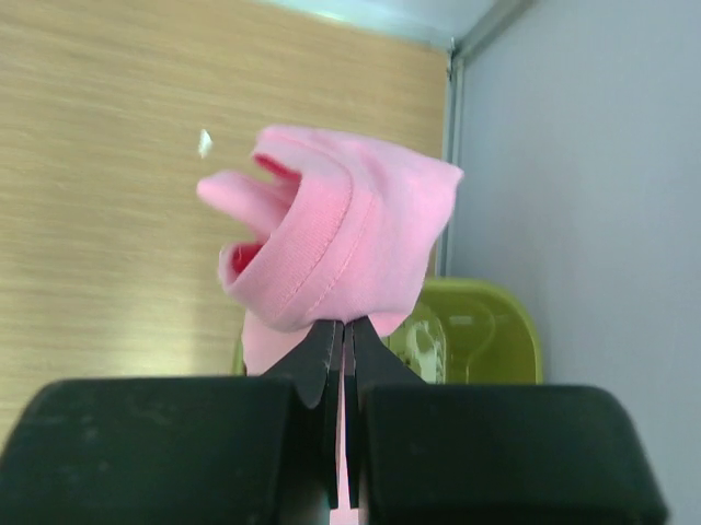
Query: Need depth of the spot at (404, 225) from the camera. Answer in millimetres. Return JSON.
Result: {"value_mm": 140}
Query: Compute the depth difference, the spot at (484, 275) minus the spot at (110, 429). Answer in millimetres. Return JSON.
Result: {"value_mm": 490}
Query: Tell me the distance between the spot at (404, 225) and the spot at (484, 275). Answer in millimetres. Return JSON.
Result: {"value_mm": 409}
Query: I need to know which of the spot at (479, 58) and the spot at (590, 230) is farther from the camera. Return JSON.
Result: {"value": "spot at (479, 58)"}
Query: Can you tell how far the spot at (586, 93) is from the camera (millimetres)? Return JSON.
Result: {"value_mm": 398}
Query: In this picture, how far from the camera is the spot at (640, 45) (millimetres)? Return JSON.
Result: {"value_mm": 349}
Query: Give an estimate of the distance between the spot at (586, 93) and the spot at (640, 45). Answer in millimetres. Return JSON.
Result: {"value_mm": 56}
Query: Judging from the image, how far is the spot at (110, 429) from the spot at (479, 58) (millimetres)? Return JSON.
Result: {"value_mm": 653}
